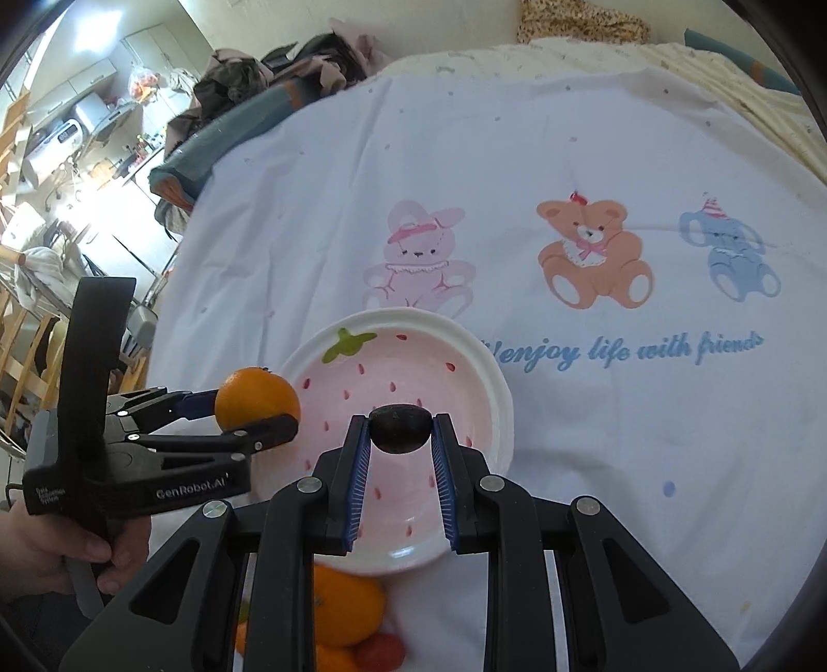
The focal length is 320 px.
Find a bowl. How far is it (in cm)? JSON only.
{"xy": [481, 356], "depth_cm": 21.2}
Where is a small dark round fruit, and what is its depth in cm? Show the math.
Position in the image: (400, 429)
Edge pixels: (400, 403), (400, 454)
Span in the image = 454 - 403 = 51 px
Physical span ≈ 2.0 cm
Distance from the camera = focal length * physical span / span in the image = 320 * 2.0 / 51 = 12.5 cm
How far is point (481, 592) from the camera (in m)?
0.142
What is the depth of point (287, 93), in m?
0.565
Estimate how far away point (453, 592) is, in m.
0.148
